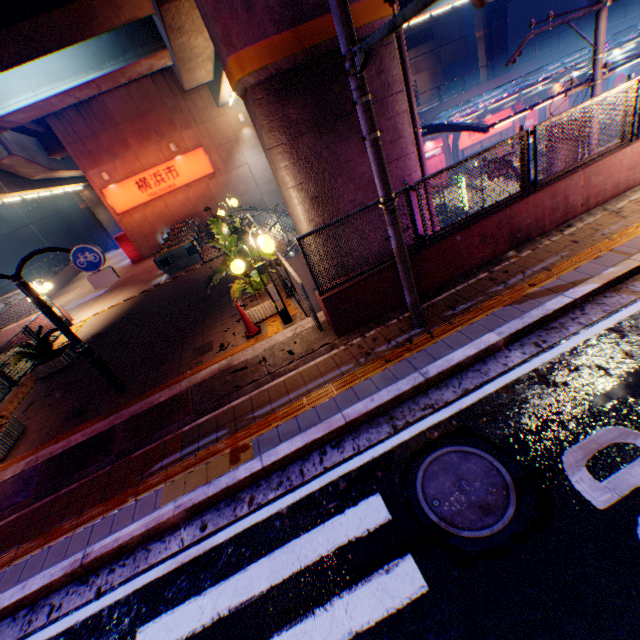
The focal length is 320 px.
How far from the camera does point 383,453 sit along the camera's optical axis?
4375 mm

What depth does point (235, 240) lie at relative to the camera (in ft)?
23.7

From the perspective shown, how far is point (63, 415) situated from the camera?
776cm

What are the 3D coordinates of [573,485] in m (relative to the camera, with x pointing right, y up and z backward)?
(2.63, -1.72, -3.32)

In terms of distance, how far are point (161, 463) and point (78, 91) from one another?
1489cm

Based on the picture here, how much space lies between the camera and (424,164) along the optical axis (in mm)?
7680

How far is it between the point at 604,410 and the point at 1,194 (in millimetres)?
25312

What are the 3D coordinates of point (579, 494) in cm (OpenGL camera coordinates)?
(263, -177, -324)

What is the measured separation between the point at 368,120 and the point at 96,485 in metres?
7.26

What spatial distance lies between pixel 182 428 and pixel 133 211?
19594mm

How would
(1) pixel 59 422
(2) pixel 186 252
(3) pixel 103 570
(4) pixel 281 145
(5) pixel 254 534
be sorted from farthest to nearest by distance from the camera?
(2) pixel 186 252, (1) pixel 59 422, (4) pixel 281 145, (3) pixel 103 570, (5) pixel 254 534

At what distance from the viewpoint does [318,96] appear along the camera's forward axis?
6.07 meters

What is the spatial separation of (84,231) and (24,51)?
4139 centimetres

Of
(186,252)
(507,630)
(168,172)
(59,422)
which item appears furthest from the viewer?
(168,172)

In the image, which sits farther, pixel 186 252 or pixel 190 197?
pixel 190 197

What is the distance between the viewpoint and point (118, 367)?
891cm

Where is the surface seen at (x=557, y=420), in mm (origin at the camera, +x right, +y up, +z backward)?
(2902, -1228, -3910)

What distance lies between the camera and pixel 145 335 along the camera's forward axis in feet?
33.4

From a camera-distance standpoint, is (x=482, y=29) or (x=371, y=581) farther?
(x=482, y=29)

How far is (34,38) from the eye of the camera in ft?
26.5

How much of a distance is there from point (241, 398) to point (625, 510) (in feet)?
17.6

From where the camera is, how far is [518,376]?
15.1ft

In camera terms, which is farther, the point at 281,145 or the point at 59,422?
the point at 59,422
